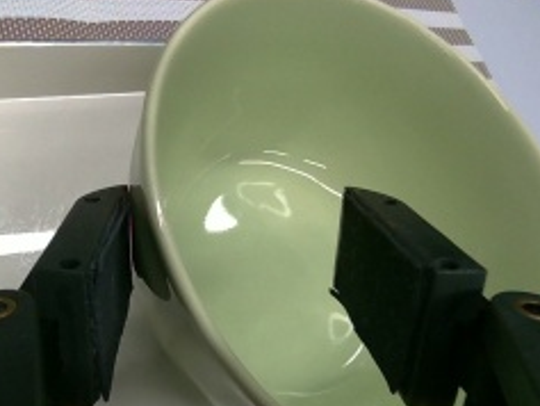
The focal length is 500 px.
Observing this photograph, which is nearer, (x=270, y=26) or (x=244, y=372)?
(x=244, y=372)

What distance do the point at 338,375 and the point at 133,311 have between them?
64mm

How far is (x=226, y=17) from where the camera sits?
0.377 ft

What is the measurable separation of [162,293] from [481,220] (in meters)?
0.11

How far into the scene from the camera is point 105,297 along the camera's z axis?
7.9cm

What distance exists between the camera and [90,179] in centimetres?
14.8

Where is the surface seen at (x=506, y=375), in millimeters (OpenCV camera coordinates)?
(31, 23, 69)

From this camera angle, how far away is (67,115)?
0.15m

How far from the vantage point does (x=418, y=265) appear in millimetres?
81

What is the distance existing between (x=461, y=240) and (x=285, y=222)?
0.176 feet

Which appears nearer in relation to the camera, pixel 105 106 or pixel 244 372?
pixel 244 372

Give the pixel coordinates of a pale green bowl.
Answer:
(356, 181)

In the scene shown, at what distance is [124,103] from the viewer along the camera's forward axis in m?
0.17

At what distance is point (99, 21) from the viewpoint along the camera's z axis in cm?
17.8

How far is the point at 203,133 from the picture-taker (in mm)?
134

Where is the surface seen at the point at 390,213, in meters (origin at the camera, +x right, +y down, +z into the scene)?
(0.022, 0.002, 0.097)

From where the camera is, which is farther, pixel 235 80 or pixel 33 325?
pixel 235 80

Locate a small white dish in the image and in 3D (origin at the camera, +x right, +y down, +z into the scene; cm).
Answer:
[3, 133], at (-8.0, -2.1, 14.0)
